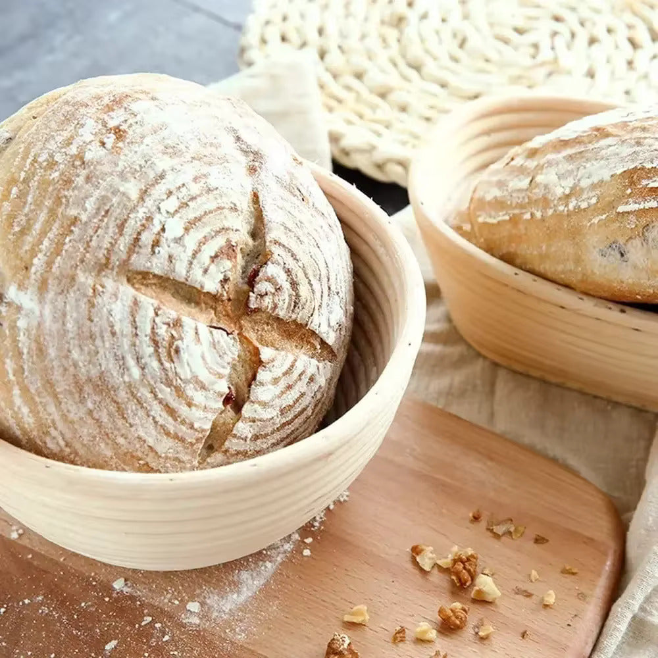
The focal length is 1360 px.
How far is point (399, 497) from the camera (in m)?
0.66
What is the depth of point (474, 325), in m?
0.73
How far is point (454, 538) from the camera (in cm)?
64.7
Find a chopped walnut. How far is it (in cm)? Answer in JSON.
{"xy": [464, 567], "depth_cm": 62.6}
